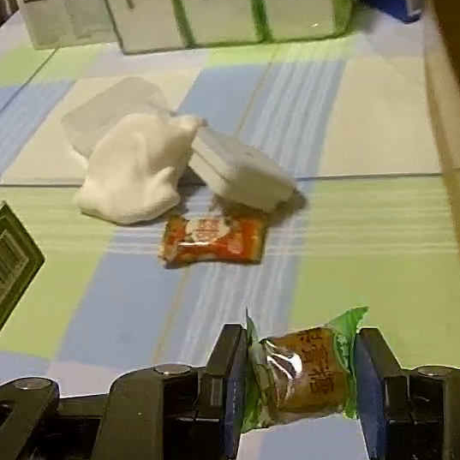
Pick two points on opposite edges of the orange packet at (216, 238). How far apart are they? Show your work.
Physical size ~ 7.2 cm
Opposite edges: (161, 241), (266, 237)
Apparent size = sqrt((266 - 161)**2 + (241 - 237)**2) = 105 px
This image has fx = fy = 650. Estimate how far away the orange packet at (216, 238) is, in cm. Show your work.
Distance from the camera = focal length * physical size / apparent size = 650 * 7.2 / 105 = 44.6 cm
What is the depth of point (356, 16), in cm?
67.3
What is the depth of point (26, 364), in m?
0.377
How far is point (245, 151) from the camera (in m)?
0.455
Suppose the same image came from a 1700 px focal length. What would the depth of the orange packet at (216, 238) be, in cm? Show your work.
Distance from the camera = focal length * physical size / apparent size = 1700 * 7.2 / 105 = 116.6 cm
